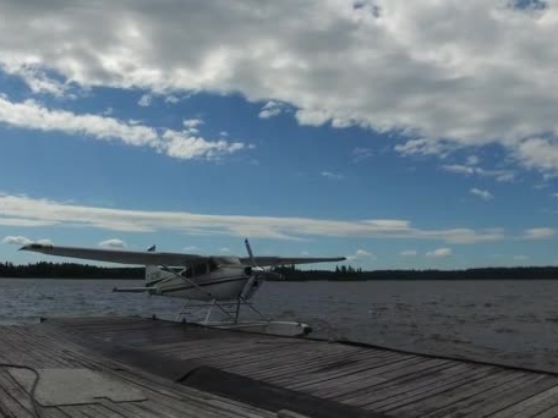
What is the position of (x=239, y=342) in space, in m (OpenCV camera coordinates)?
(-0.73, 2.46, 10.58)

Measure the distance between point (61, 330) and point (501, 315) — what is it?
28390 millimetres

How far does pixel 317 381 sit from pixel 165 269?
9.99 meters

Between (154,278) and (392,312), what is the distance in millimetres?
21474

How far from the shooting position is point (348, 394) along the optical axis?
20.8 ft

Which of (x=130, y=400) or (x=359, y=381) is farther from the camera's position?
(x=359, y=381)

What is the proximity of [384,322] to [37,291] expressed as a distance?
2419 inches

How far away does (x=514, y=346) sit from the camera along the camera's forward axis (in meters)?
19.2

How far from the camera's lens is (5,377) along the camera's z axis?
257 inches

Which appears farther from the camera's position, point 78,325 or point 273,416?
point 78,325

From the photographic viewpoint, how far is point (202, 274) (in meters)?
15.7

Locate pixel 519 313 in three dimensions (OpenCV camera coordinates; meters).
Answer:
(15.09, 6.59, 36.82)

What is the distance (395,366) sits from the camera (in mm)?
7961

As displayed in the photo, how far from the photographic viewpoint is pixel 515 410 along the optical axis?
5738 mm

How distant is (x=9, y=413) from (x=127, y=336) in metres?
6.65

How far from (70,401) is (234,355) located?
3.89 m

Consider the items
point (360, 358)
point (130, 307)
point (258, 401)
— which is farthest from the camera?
point (130, 307)

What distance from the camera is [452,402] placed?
6.05m

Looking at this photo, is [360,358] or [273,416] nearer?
[273,416]

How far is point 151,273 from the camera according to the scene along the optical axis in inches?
749

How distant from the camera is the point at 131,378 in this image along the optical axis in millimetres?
7070

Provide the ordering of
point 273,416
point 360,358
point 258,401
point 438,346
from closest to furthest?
1. point 273,416
2. point 258,401
3. point 360,358
4. point 438,346

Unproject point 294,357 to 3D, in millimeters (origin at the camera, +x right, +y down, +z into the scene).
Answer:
(229, 2252, 8747)
